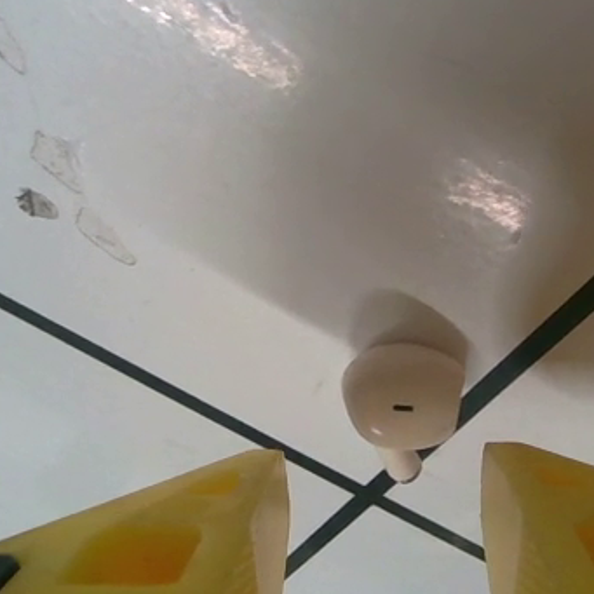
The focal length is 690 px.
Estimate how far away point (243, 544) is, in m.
0.066
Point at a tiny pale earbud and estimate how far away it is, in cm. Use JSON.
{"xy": [405, 387], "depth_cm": 9.6}
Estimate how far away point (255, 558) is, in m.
0.072
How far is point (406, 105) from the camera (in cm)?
8.2
